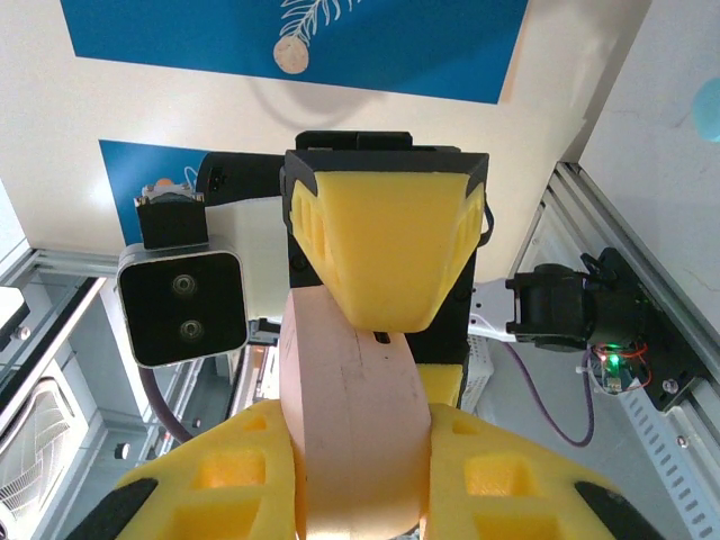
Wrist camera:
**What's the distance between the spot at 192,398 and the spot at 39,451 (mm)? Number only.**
1775

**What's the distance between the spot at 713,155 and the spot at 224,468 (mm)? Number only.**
515

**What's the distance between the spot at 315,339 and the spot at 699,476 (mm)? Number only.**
479

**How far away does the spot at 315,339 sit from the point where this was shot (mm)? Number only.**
86

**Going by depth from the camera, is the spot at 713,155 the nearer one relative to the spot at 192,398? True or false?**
True

